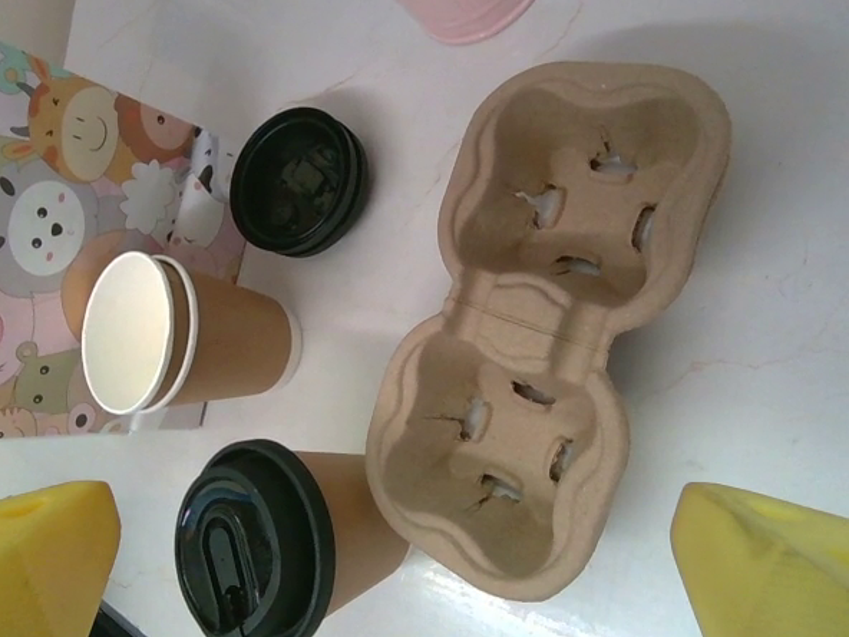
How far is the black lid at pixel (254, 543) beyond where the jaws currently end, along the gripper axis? 0.089 m
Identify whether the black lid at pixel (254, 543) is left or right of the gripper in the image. left
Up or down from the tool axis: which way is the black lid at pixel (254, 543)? down
